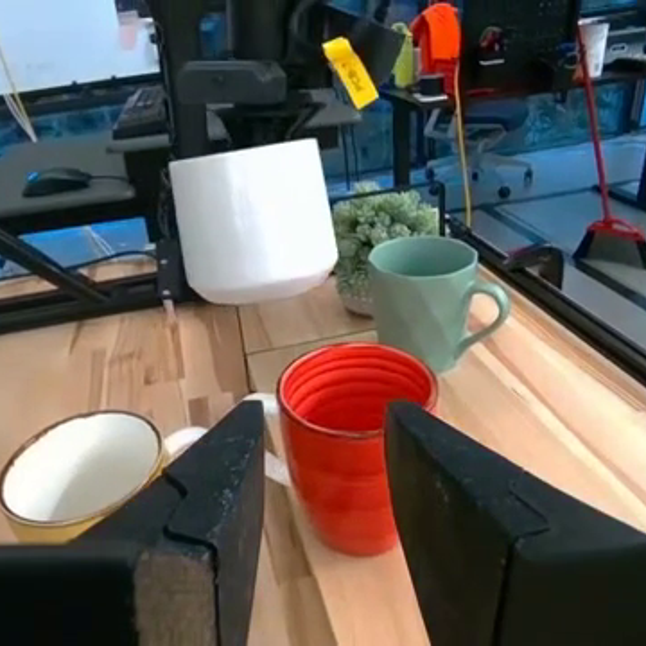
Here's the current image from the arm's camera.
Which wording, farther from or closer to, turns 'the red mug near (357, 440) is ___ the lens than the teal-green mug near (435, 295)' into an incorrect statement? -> farther from
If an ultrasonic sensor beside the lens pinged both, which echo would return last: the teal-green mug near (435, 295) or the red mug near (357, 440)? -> the teal-green mug
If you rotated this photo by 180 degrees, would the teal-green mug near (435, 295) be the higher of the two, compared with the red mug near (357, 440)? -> no
